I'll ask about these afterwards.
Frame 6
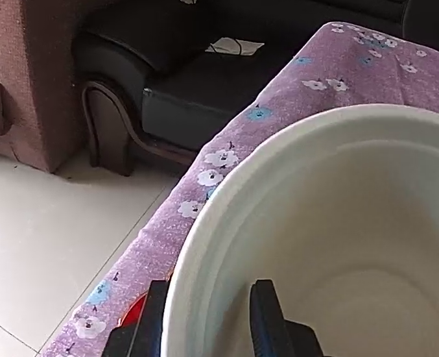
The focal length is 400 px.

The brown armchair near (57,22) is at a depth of 1089mm.
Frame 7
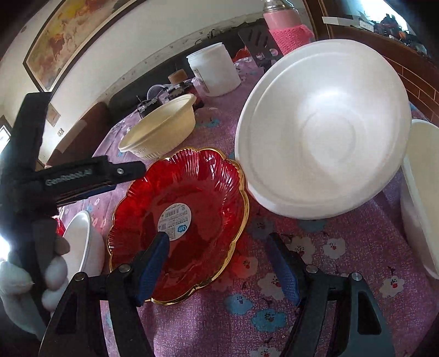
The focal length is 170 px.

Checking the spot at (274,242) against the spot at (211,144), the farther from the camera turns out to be the spot at (211,144).
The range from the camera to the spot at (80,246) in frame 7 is 202mm.
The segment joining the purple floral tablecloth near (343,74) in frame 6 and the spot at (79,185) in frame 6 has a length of 1157mm.
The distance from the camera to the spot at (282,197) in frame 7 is 114mm.
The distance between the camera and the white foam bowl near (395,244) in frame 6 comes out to 149mm.
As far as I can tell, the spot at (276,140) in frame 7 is 155mm from the camera.
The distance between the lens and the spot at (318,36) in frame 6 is 564mm.
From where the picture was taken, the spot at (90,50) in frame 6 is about 1179mm away.
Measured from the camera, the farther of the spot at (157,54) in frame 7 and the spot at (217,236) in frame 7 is the spot at (157,54) in frame 7.
